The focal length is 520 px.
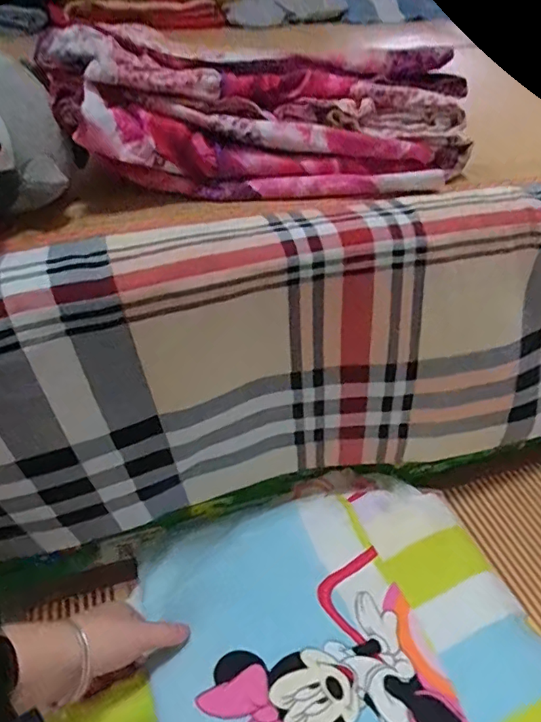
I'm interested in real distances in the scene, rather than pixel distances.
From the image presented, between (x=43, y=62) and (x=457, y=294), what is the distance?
40.9 cm

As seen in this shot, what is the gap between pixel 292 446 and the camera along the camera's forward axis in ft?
1.853

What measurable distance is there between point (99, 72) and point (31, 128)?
70 mm

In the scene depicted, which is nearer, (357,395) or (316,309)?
(316,309)

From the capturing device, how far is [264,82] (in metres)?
0.462

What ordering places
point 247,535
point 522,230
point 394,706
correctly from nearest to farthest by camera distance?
point 394,706 → point 522,230 → point 247,535

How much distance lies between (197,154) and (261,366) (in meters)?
0.195

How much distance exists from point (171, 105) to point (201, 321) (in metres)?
0.189

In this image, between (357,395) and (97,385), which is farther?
(357,395)

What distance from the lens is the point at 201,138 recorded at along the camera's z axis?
0.451m

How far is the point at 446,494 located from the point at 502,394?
160 millimetres

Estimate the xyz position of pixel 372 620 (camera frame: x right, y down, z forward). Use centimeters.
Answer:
(9.4, 23.8, 47.4)

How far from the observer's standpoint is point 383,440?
57.6 centimetres

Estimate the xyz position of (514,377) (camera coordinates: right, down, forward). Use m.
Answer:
(0.266, 0.018, 0.561)

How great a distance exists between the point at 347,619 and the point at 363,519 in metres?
0.115

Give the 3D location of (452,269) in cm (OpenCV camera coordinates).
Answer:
(16.3, -8.2, 46.3)

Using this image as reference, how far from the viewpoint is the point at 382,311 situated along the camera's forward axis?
0.462 meters

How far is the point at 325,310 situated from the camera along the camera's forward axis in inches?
17.70

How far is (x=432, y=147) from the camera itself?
0.495m

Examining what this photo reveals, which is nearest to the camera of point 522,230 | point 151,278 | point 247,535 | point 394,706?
point 151,278

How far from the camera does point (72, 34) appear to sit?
0.410m

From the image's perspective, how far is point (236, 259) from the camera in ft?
1.292

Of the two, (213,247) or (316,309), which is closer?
(213,247)
